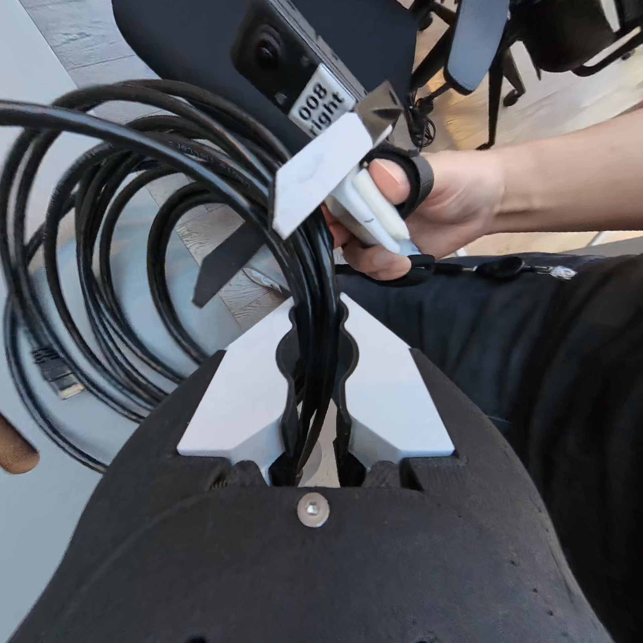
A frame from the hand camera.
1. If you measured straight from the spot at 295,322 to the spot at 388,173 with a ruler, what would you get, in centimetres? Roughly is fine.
I get 9 cm.
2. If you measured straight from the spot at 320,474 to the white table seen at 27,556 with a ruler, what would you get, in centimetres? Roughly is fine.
I get 22 cm.
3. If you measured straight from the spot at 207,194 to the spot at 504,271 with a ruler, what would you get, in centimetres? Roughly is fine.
I get 28 cm.
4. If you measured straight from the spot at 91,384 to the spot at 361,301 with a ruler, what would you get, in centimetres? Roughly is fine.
I get 28 cm.
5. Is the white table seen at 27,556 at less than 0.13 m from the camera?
nope
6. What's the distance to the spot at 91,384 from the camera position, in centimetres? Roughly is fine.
It's 20 cm away.
